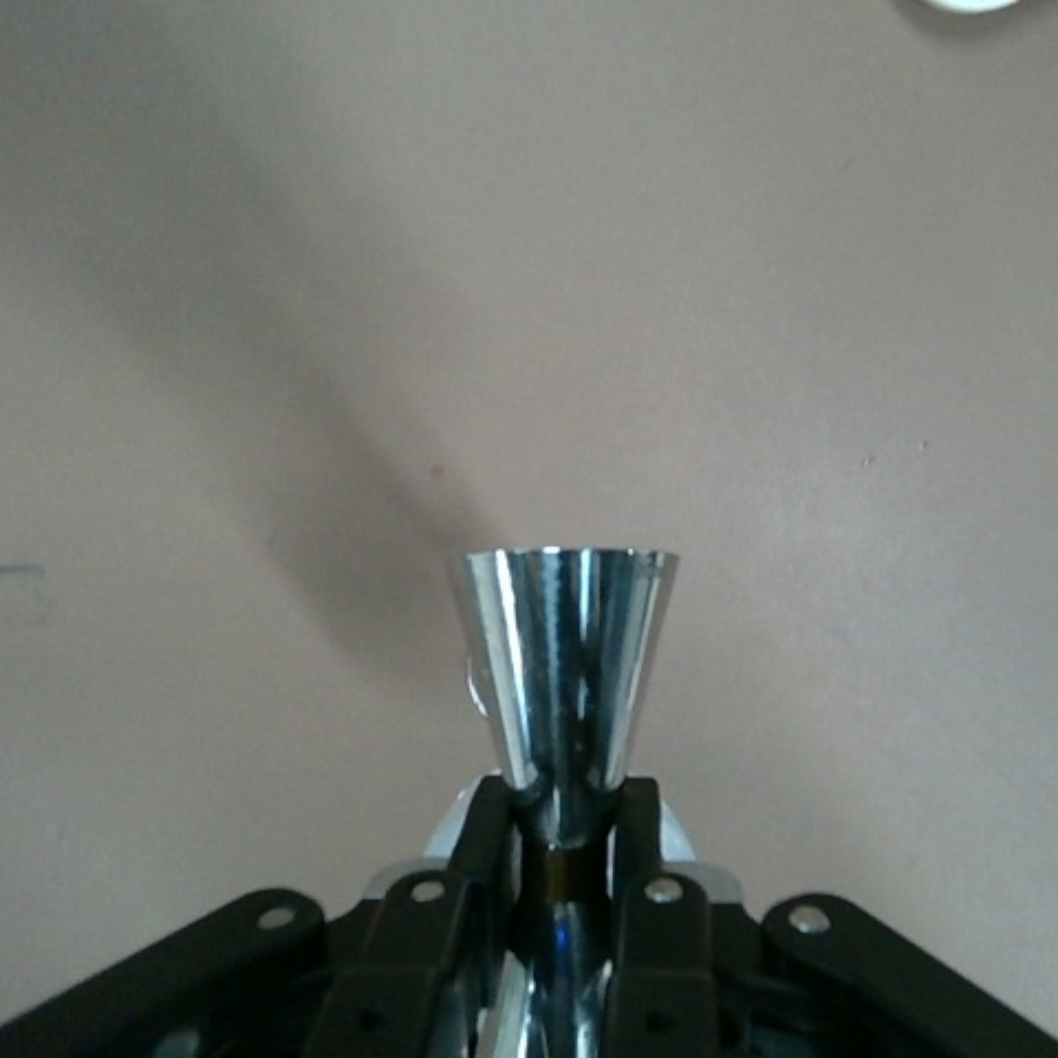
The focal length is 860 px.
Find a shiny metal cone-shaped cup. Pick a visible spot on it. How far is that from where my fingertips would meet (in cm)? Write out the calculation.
Where the fingertips would meet: pixel (566, 861), depth: about 16.4 cm
Shiny metal cone-shaped cup: pixel (560, 618), depth: about 12.8 cm
Forward = object depth - fingertip depth = 12.8 - 16.4 = -3.6 cm
Right of the fingertips: about 0.2 cm
Down from the fingertips: about -5.0 cm
Straight-line distance = sqrt(forward^2 + right^2 + down^2) = sqrt((-3.6)^2 + 0.2^2 + (-5.0)^2) = 6.2 cm
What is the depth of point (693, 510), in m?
0.340
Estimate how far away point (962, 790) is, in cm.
39.1
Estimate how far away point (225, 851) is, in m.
0.370
